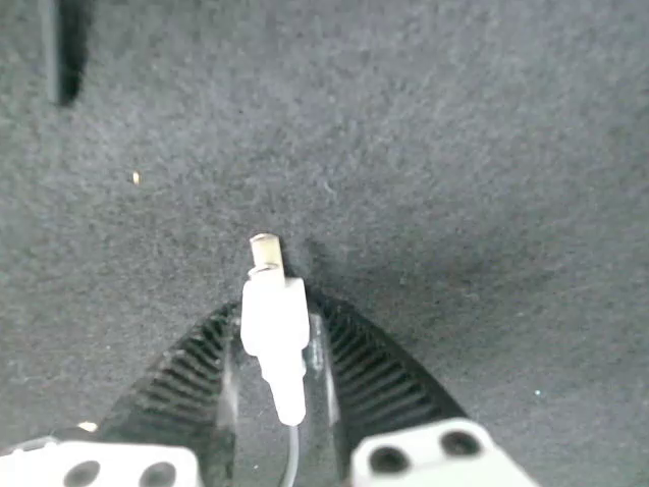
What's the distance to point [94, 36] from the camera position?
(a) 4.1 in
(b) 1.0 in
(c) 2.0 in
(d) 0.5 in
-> (a)
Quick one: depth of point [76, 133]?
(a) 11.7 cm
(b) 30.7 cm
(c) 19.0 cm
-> (a)
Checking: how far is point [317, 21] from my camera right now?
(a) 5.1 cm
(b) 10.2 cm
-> (b)
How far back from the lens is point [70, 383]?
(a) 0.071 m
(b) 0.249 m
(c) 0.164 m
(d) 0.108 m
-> (c)
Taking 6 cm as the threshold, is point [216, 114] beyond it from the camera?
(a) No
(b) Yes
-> (b)
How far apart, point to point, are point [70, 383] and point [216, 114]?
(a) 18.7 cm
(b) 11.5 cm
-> (b)
